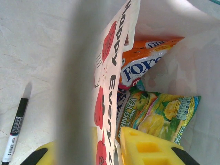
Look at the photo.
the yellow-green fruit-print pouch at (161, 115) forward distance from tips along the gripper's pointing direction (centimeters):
8.3
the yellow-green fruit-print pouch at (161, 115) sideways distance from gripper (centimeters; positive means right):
7.5
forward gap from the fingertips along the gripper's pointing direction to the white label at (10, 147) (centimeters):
12.9
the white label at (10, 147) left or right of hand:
left
